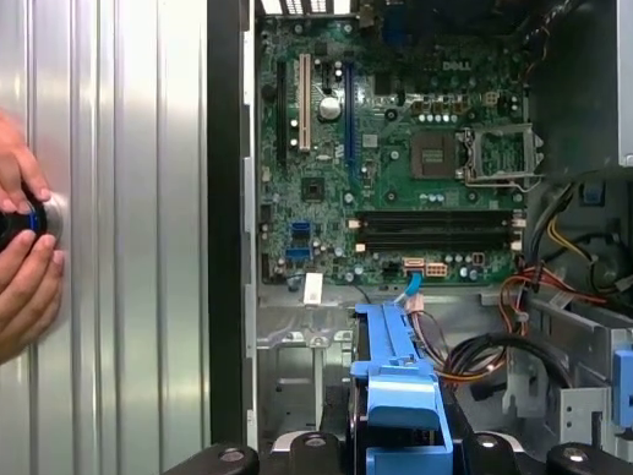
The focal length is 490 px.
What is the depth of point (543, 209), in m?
0.46
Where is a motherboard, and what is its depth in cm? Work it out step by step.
Pixel: (396, 148)
Edge pixels: (396, 47), (396, 282)
Size in pixels = 282 - 47 = 235 px
True size ≈ 21.6 cm
Distance = focal length × true size / size in pixels = 490 × 21.6 / 235 = 45.0 cm
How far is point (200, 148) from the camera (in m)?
0.45
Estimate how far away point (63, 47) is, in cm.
44.7
